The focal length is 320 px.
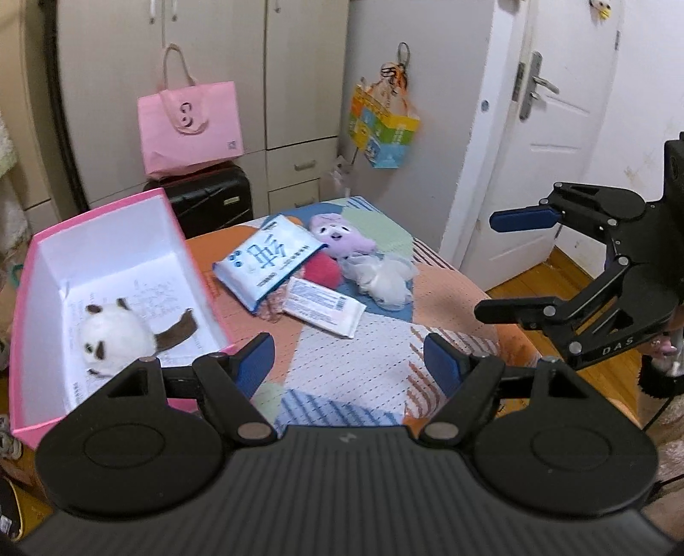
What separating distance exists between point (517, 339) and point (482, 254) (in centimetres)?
84.0

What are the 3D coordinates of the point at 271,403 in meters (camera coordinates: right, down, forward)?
(-0.071, 0.133, 0.280)

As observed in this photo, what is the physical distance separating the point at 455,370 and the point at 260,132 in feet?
3.832

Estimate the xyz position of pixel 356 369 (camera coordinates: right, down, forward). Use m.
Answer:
(0.012, 0.110, 0.320)

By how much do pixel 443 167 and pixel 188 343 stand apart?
0.840m

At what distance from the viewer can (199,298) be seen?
29.9 cm

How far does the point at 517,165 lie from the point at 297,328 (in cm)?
91.9

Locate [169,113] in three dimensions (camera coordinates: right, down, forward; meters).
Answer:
(-0.522, -0.447, 0.769)

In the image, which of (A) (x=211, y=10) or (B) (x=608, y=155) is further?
(B) (x=608, y=155)

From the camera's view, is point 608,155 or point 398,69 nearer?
point 398,69

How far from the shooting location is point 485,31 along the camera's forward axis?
0.597m

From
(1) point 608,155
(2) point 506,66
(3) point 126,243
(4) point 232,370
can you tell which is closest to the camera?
(4) point 232,370

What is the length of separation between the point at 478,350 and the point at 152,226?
1.492ft

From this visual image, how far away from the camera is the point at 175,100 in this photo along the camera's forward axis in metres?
0.767

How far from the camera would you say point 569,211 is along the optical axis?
0.620 ft

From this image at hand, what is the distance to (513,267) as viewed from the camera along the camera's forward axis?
1.357m

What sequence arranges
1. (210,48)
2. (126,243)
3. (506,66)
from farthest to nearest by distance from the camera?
(210,48), (506,66), (126,243)

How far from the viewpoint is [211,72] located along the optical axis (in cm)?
83.7

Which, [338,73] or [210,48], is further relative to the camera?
[338,73]

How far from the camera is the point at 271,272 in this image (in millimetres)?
363

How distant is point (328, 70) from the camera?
1.088m

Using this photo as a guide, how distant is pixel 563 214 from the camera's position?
0.640ft

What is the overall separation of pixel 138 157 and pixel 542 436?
114.3cm
